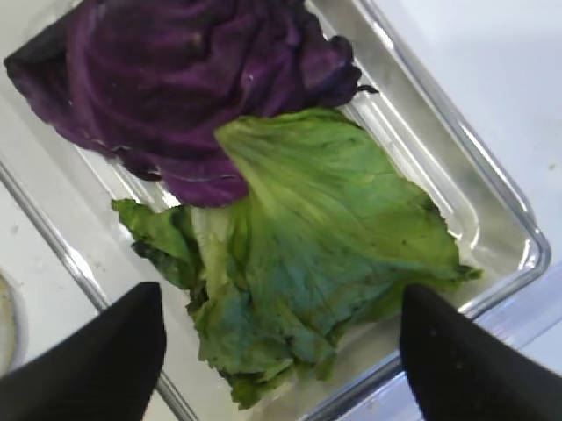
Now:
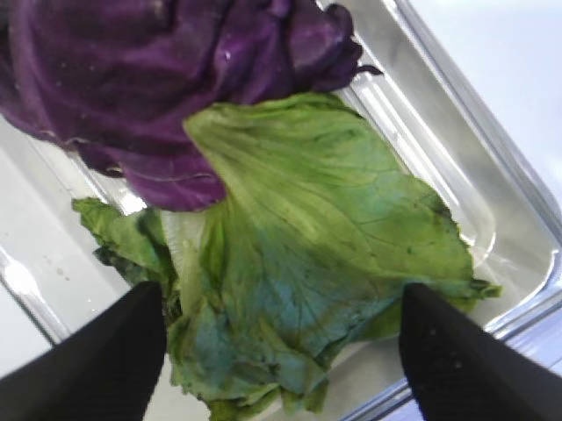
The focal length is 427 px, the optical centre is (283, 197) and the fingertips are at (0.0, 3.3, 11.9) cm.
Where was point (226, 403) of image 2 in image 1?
[245, 380]
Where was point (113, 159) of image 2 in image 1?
[153, 163]
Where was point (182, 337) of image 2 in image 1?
[209, 316]
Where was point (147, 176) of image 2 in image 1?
[182, 177]
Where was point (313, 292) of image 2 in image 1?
[322, 276]
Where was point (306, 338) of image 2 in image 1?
[316, 318]
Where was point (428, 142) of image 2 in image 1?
[418, 150]
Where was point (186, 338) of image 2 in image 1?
[213, 317]
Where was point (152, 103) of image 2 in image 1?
[188, 116]
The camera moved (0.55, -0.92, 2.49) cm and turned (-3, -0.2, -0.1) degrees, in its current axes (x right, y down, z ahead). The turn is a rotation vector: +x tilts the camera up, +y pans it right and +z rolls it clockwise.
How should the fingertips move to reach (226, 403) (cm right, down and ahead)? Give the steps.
Match in image 1: (245, 380)
Lens distortion: small
Without the rotation = (245, 380) rotated by (3, 0.2, 0.1) degrees = (247, 354)
Parallax in y = 354 - 403 = -49 px
Pixels from centre = 354 - 197 = 157 px
Depth = (focal length · move down - pixels from centre · move ahead) / parallax = (427 · (-0.92) - 157 · 2.49) / (-49) = (-392.84 - 390.93) / (-49) = -783.77 / (-49) = 16.0 cm
Right of the camera = (x - centre x) · depth / focal length = (226 - 283) · 16.0 / 427 = -2.1 cm
Down from the camera = (y - centre y) · depth / focal length = (403 - 197) · 16.0 / 427 = 7.7 cm
From the fingertips = (right, down, depth) - fingertips = (-2.1, 7.7, 16.0) - (0.0, 3.3, 11.9) = (-2.1, 4.4, 4.1) cm
If I closed now, would that point be between the fingertips? no
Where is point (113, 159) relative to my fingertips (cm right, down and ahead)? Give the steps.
Match in image 1: (153, 163)
Lens distortion: small
Without the rotation = (153, 163) rotated by (3, 0.2, 0.1) degrees = (154, 140)
Parallax in x = 154 - 113 = 41 px
Pixels from centre = 154 - 283 = -129 px
Depth = (focal length · move right - pixels from centre · move ahead) / parallax = (427 · 0.55 - (-129) · 2.49) / 41 = (234.85 - (-321.21)) / 41 = 556.06 / 41 = 13.6 cm
Right of the camera = (x - centre x) · depth / focal length = (113 - 283) · 13.6 / 427 = -5.4 cm
Down from the camera = (y - centre y) · depth / focal length = (159 - 197) · 13.6 / 427 = -1.2 cm
From the fingertips = (right, down, depth) - fingertips = (-5.4, -1.2, 13.6) - (0.0, 3.3, 11.9) = (-5.4, -4.5, 1.7) cm
If I closed now, would that point be between the fingertips? no
